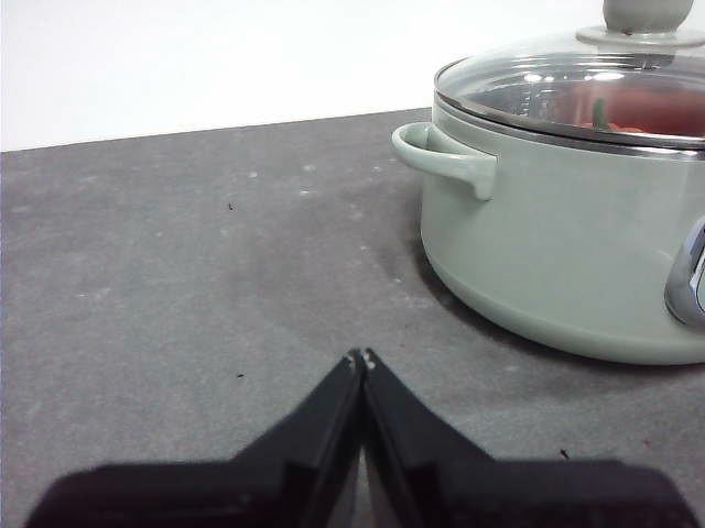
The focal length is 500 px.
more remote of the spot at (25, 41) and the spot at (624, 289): The spot at (25, 41).
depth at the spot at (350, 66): 740 millimetres.
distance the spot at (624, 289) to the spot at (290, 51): 598 millimetres.
